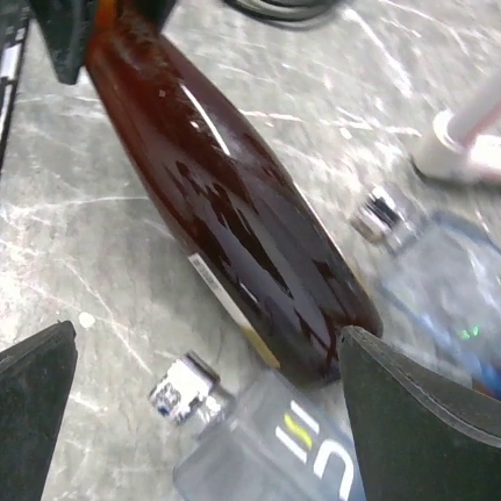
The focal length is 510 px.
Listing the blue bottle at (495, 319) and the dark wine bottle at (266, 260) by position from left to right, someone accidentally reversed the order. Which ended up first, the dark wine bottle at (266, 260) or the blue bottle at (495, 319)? the blue bottle
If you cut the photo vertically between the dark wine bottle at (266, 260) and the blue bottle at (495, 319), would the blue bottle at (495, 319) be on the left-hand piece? no
